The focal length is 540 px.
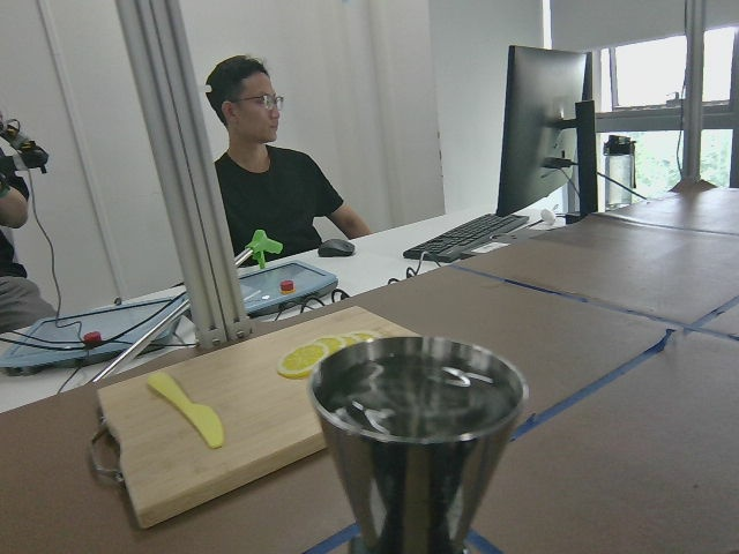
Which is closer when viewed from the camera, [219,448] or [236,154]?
[219,448]

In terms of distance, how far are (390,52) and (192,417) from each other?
7.813ft

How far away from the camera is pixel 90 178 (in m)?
2.263

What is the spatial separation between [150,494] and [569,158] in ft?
4.035

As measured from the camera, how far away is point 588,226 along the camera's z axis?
105.7cm

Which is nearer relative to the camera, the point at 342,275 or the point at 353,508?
the point at 353,508

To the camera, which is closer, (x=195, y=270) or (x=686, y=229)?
(x=195, y=270)

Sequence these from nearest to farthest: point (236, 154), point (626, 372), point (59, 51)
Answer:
point (626, 372)
point (236, 154)
point (59, 51)

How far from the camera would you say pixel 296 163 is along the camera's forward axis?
72.07 inches

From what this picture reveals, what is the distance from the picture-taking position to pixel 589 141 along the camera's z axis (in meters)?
1.173

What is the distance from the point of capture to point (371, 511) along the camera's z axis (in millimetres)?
113

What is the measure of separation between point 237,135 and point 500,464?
1.515 meters

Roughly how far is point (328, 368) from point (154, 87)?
55.6 centimetres

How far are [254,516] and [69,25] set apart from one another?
7.790ft

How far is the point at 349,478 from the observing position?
0.366 ft

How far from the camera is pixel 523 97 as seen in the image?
1022mm

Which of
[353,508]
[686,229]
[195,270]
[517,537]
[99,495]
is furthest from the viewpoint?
[686,229]

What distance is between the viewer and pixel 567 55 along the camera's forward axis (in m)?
1.185

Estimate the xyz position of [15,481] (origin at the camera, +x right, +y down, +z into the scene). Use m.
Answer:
(-0.304, 0.173, 0.458)

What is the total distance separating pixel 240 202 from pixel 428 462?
1698mm

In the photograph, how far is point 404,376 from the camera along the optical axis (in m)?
0.139

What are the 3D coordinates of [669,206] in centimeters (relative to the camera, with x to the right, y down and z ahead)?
(64.0, -15.9, 114.7)

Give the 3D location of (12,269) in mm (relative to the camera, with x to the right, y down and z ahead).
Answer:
(-924, -27, 1381)
